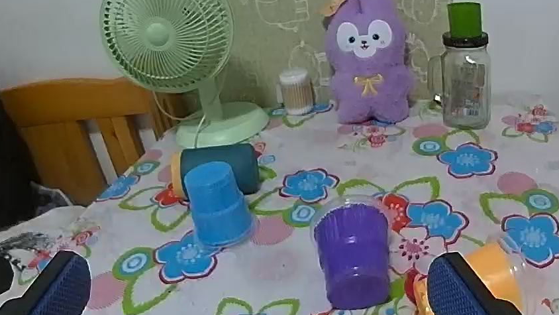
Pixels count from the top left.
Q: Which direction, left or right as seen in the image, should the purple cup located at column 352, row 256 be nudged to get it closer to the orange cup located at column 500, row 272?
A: Right.
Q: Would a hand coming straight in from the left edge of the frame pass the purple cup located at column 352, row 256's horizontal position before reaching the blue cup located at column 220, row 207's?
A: No.
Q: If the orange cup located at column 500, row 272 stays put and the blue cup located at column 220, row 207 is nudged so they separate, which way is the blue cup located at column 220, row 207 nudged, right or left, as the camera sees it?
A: Left.
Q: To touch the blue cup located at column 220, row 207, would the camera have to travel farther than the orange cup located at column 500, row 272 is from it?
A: Yes.
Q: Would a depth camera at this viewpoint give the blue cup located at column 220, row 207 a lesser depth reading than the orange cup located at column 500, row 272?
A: No.
